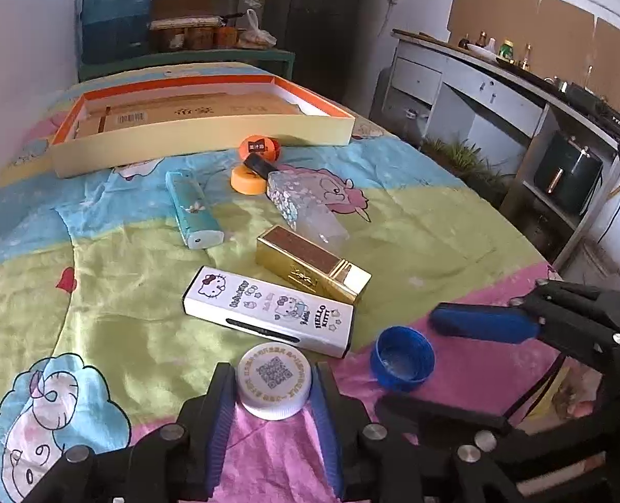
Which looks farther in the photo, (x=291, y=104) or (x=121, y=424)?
(x=291, y=104)

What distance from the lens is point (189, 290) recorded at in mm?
137

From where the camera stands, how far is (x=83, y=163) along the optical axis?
0.690 ft

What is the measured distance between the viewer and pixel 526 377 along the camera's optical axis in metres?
0.147

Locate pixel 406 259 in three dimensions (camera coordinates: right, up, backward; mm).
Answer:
(64, -4, -201)

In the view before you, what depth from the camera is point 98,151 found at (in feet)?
0.696

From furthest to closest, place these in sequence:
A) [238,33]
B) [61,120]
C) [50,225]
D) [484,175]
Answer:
[484,175], [238,33], [61,120], [50,225]

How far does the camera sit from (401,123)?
1.588m

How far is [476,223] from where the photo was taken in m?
0.272

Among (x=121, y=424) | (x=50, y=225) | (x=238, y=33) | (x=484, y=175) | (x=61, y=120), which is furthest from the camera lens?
(x=484, y=175)

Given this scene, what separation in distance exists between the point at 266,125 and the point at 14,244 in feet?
0.764

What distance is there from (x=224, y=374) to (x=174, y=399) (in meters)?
0.026

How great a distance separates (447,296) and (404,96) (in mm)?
1622

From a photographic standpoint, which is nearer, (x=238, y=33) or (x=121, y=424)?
(x=121, y=424)

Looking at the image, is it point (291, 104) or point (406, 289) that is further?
point (291, 104)

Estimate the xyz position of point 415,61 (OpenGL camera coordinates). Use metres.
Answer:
(0.532, 0.933, -1.281)

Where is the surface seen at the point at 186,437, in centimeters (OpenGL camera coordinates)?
(-3.1, -4.8, -6.7)

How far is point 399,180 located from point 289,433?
0.839 ft

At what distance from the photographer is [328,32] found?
1.884m

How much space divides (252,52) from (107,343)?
3.967 feet

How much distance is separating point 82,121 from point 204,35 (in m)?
0.938

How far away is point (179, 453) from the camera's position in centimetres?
6.3

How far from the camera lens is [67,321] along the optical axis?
11.7cm
